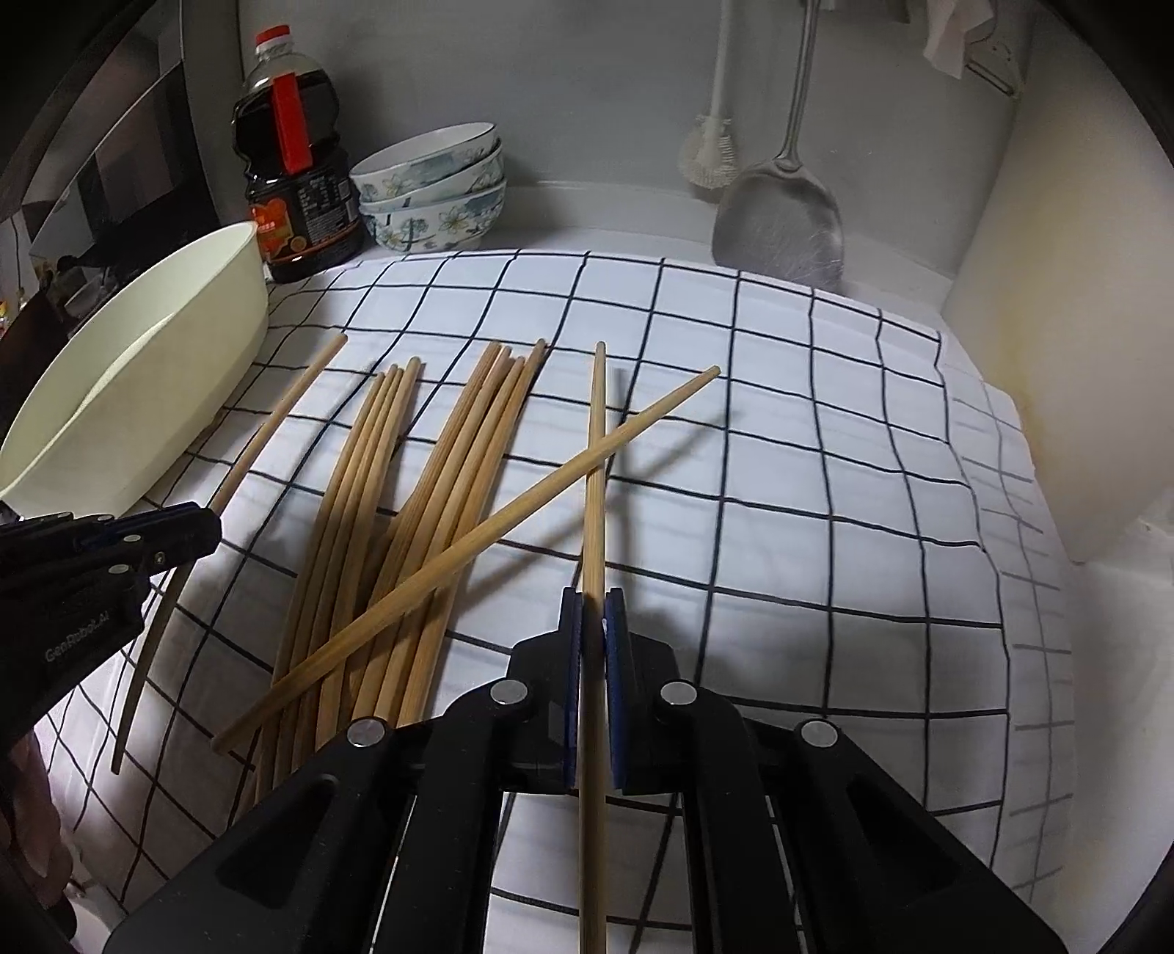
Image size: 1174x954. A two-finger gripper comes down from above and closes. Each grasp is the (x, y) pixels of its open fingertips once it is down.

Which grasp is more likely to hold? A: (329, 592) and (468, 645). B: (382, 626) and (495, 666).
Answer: A

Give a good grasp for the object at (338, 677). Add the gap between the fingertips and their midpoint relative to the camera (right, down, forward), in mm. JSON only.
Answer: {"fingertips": [[351, 606], [389, 678]], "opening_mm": 30, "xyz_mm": [-72, 46, 130]}

